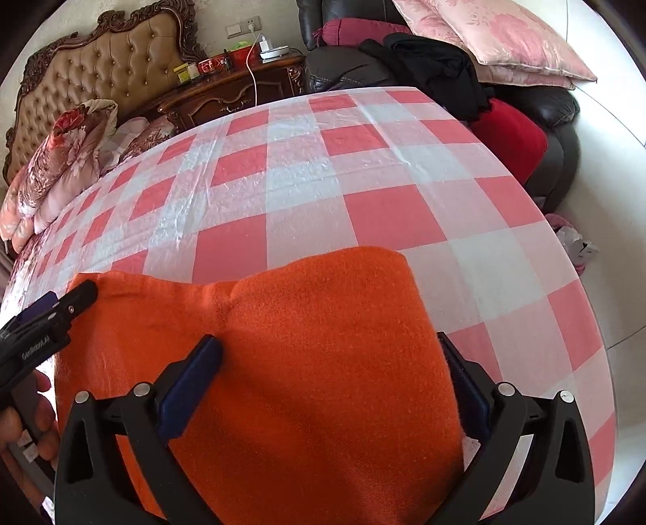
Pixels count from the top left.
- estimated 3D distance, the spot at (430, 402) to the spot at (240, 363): 7 cm
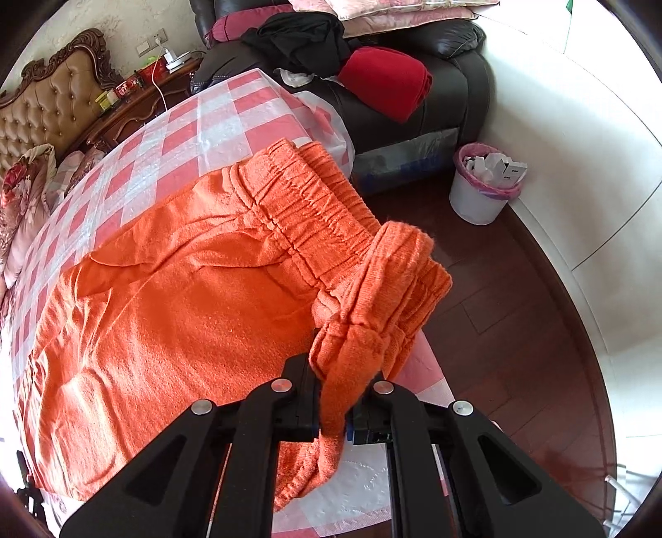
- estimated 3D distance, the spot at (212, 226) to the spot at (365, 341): 12 cm
